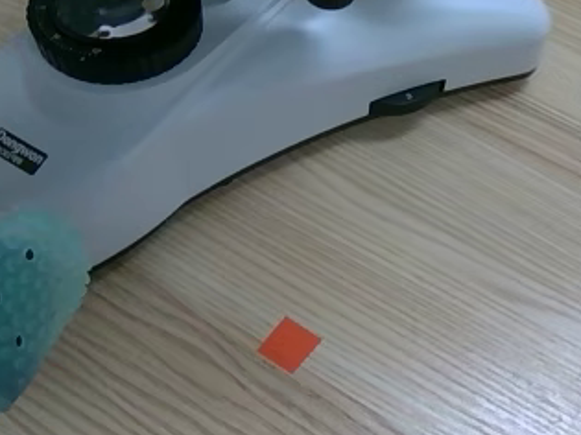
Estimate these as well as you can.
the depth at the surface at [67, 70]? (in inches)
11.5

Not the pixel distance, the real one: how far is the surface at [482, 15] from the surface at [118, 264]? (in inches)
8.3

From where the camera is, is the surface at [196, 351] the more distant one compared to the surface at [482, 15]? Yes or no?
No

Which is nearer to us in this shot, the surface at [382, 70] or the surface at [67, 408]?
surface at [67, 408]

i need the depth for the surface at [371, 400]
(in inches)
11.6

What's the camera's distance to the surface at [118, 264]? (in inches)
13.1

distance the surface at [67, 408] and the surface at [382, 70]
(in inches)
7.9

